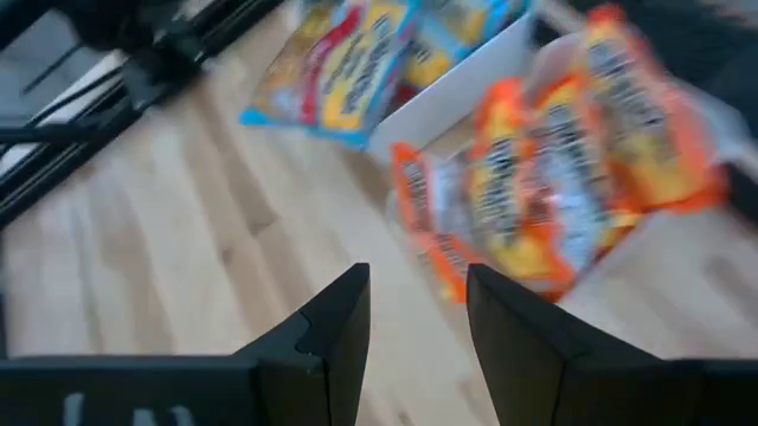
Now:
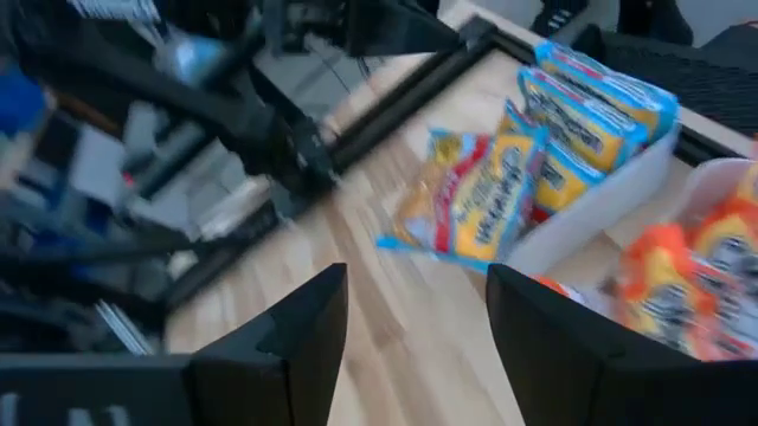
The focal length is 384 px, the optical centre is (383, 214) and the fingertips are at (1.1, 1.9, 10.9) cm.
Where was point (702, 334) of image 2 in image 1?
[524, 177]
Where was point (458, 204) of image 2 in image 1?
[326, 74]
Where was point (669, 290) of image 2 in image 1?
[505, 144]
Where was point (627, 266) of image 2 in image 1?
[478, 133]
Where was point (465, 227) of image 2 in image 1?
[332, 99]
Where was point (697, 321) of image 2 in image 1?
[521, 167]
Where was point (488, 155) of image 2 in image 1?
[359, 24]
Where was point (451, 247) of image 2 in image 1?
[318, 120]
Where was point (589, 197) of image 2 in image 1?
[452, 70]
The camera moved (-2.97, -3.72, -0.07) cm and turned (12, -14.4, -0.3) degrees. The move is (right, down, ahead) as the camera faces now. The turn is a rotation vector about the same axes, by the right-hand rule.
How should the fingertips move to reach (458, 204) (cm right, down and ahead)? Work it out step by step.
Match in image 1: (326, 74)
Lens distortion: small
Without the rotation = (326, 74) rotated by (-12, 14.4, 0.3) degrees = (424, 161)
Disparity in y = 161 - 204 = -43 px
Pixels from centre = 161 - 214 = -53 px
Depth = (focal length * move down - pixels from centre * move ahead) / disparity = (384 * (-3.72) - (-53) * (-0.07)) / (-43) = (-1428.48 - 3.71) / (-43) = -1432.19 / (-43) = 33.3 cm
Right of the camera = (x - centre x) * depth / focal length = (458 - 383) * 33.3 / 384 = 6.5 cm
Down from the camera = (y - centre y) * depth / focal length = (204 - 214) * 33.3 / 384 = -0.9 cm
Offset = (right, down, depth) - fingertips = (6.5, -0.9, 33.3) - (1.1, 1.9, 10.9) = (5.4, -2.8, 22.4) cm
Would the fingertips close on that exact spot? no
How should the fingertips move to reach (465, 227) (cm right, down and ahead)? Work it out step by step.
Match in image 1: (332, 99)
Lens distortion: small
Without the rotation = (332, 99) rotated by (-12, 14.4, 0.3) degrees = (430, 183)
Disparity in y = 183 - 227 = -44 px
Pixels from centre = 183 - 214 = -31 px
Depth = (focal length * move down - pixels from centre * move ahead) / disparity = (384 * (-3.72) - (-31) * (-0.07)) / (-44) = (-1428.48 - 2.17) / (-44) = -1430.65 / (-44) = 32.5 cm
Right of the camera = (x - centre x) * depth / focal length = (465 - 383) * 32.5 / 384 = 6.9 cm
Down from the camera = (y - centre y) * depth / focal length = (227 - 214) * 32.5 / 384 = 1.1 cm
Offset = (right, down, depth) - fingertips = (6.9, 1.1, 32.5) - (1.1, 1.9, 10.9) = (5.8, -0.8, 21.6) cm
Would the fingertips close on that exact spot? no
